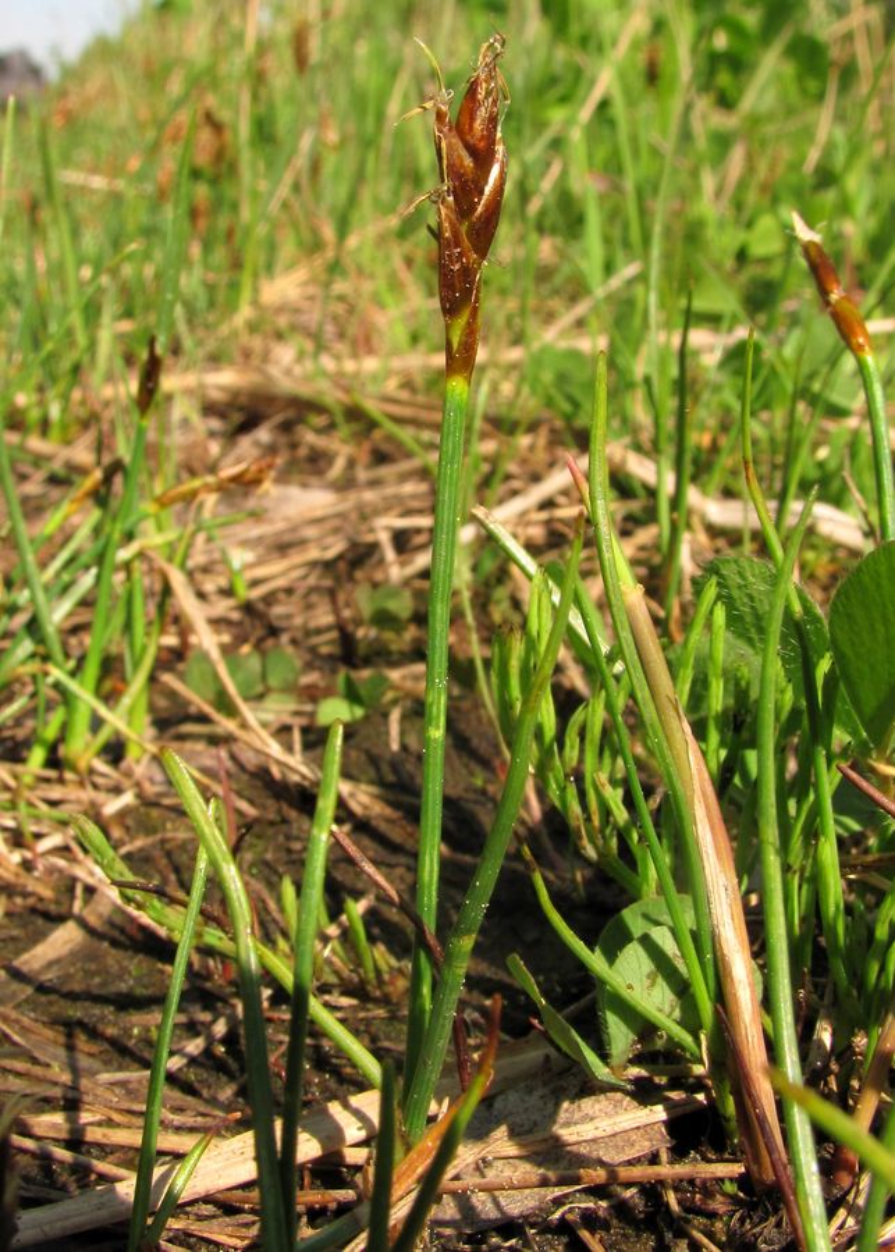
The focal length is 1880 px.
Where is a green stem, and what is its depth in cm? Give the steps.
Location: (437, 704)
Opposite edges: (409, 1088), (454, 376)
Apparent size = √((454 − 409)² + (1088 − 376)²) = 713 px
Physical size ≈ 4.7 cm
Depth = focal length × physical size ÷ apparent size = 1880 × 4.7 ÷ 713 = 12.4 cm
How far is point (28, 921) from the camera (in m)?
0.185
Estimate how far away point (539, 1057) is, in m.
0.155
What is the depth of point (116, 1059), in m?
0.165
